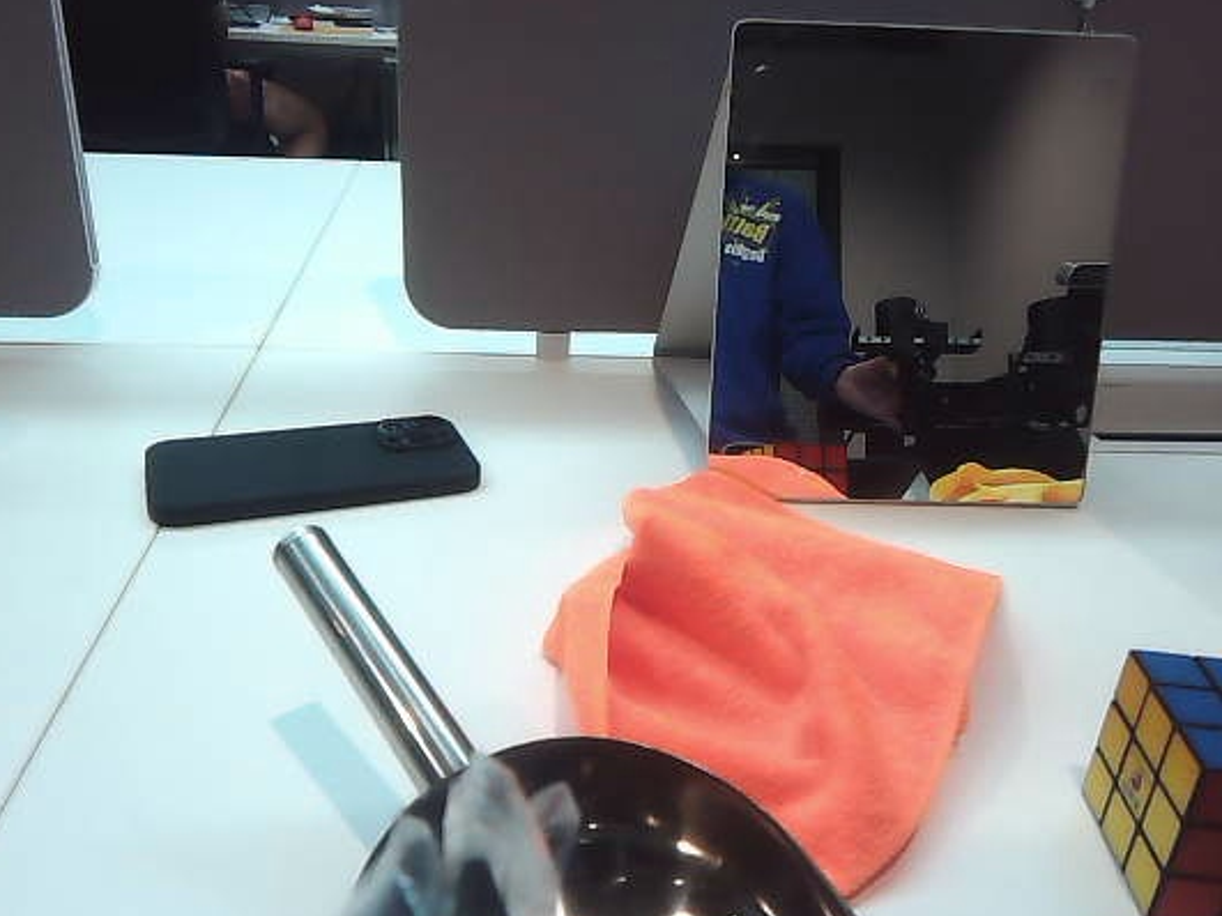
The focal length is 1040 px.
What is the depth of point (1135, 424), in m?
0.648
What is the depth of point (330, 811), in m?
0.331
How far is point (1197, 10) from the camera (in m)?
0.642
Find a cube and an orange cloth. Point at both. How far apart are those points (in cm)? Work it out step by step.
Cube: pixel (1172, 788), depth ≈ 29.5 cm
Orange cloth: pixel (762, 643), depth ≈ 37.8 cm
Difference in the image plane ≈ 10.1 cm
Depth difference = 37.8 - 29.5 = 8.3 cm
Distance = sqrt(difference in the image plane^2 + depth difference^2) = sqrt(10.1^2 + 8.3^2) = 13.1 cm
